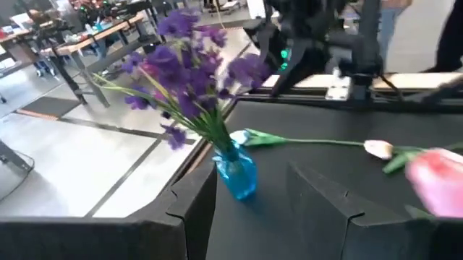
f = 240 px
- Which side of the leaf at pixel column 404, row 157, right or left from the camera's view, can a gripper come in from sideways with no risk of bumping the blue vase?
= right
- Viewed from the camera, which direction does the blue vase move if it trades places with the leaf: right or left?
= right
